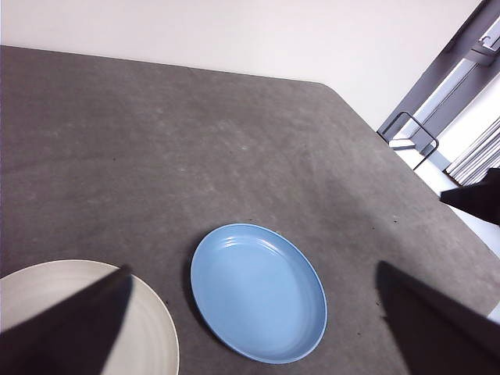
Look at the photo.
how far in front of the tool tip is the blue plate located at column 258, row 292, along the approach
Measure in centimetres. approx. 30 centimetres
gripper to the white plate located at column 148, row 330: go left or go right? left
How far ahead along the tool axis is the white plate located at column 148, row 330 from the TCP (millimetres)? approx. 202 millimetres
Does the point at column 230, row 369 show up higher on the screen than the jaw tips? no
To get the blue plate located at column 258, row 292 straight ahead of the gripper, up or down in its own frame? down
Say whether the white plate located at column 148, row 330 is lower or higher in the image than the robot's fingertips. lower
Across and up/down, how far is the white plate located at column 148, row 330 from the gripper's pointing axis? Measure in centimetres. 12 centimetres left, 21 centimetres down
